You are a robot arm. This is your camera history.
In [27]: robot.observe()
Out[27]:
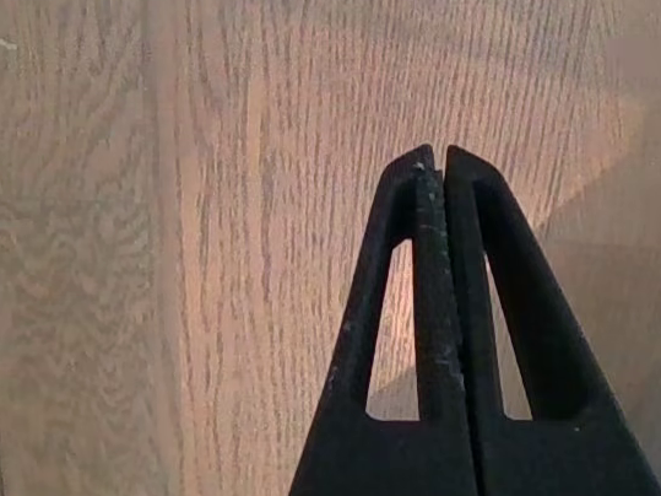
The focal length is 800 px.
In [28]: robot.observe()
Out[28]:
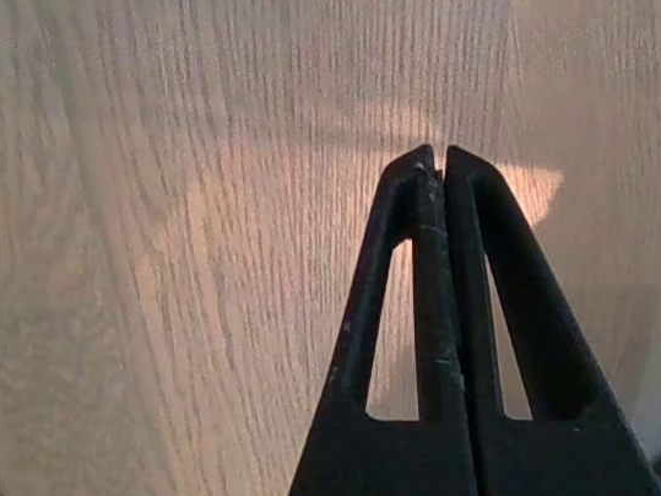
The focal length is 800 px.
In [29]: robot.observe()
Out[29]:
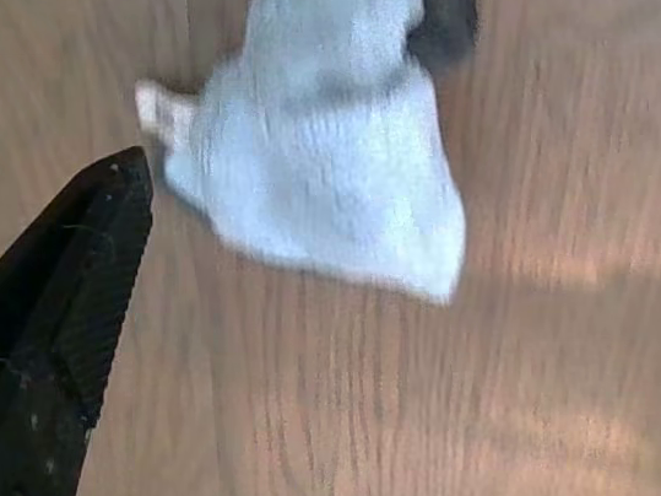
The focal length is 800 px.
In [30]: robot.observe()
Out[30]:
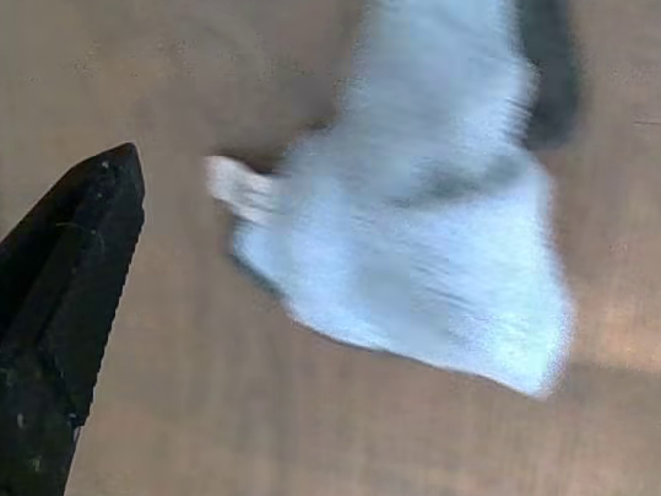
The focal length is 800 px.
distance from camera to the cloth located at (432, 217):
233mm
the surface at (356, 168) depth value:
241mm
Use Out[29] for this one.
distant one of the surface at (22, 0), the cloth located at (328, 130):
the surface at (22, 0)
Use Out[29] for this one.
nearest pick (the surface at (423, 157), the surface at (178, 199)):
the surface at (423, 157)
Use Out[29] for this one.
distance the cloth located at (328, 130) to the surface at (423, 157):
32mm
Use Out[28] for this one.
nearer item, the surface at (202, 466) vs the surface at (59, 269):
the surface at (59, 269)
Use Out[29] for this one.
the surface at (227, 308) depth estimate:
367mm
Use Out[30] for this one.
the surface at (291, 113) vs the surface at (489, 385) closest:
the surface at (291, 113)
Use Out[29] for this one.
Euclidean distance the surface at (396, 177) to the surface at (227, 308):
156mm
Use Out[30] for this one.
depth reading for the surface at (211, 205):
307mm
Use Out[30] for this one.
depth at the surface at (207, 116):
289mm
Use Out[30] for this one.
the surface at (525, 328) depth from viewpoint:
253mm
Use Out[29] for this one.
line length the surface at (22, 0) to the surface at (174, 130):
74mm
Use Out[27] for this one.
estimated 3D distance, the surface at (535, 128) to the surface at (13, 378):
386mm
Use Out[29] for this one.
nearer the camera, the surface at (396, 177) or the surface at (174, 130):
the surface at (396, 177)
